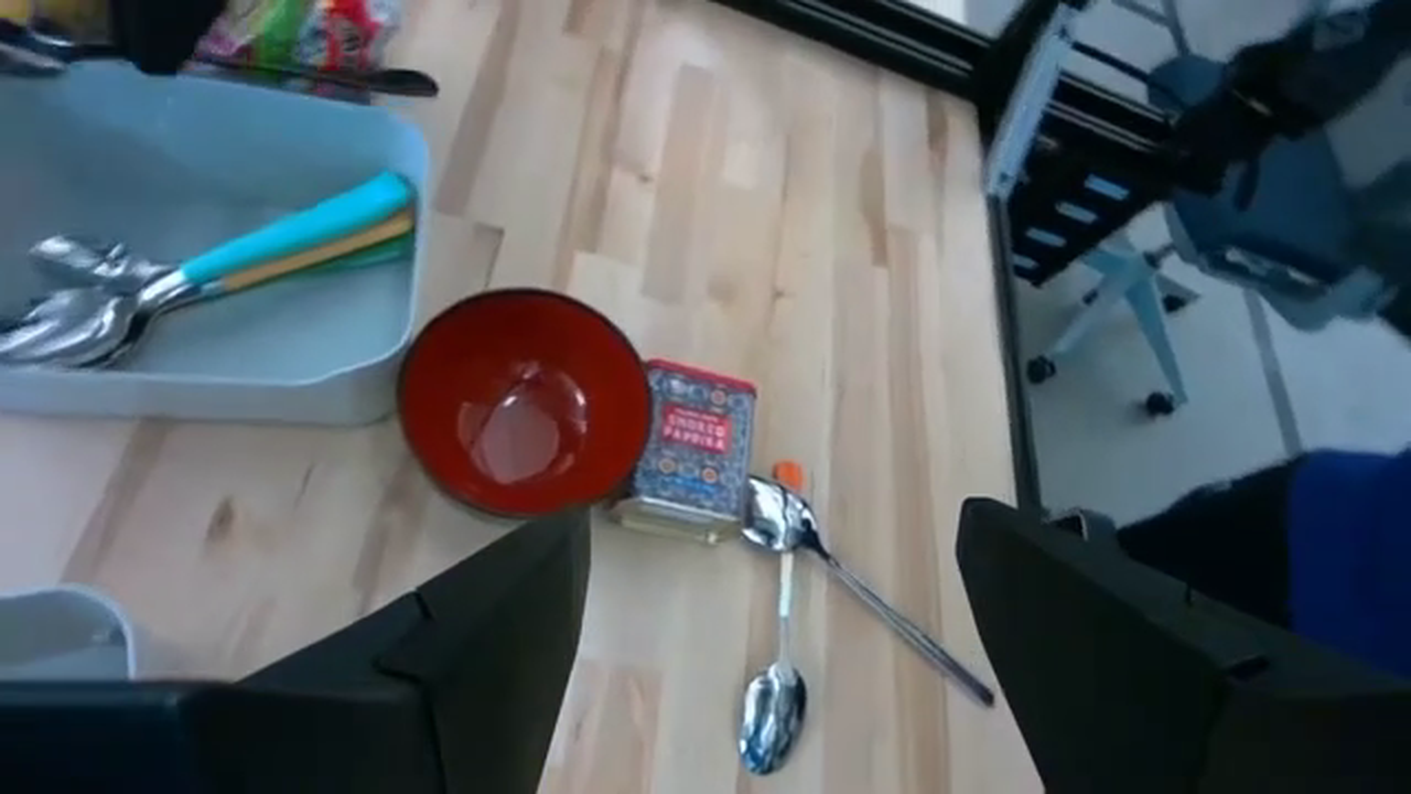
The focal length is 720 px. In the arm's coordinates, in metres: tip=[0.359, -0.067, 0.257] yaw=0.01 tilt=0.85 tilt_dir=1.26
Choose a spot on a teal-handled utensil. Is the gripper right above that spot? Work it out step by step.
Teal-handled utensil: at (298, 228)
Spot straight below the gripper: (546, 672)
Error right in the image ≈ -0.145 m
Error up in the image ≈ 0.197 m
Image right, in the arm's axes = (cos(yaw), sin(yaw)) = (cos(0.01), sin(0.01)) = (1.000, 0.010)
Image up, in the arm's axes = (-sin(yaw), cos(yaw)) = (-0.010, 1.000)
Move = error right × image right + error up × image up = -0.145 × (1.000, 0.010) + 0.197 × (-0.010, 1.000) = (-0.147, 0.196) m
Goal = tip + move = (0.359, -0.067) + (-0.147, 0.196) = (0.212, 0.129) m
Length of the move = √((-0.147)² + 0.196²) = 0.245 m
Lined up (within 0.02 m)? 0.245 ≥ 0.02, so no
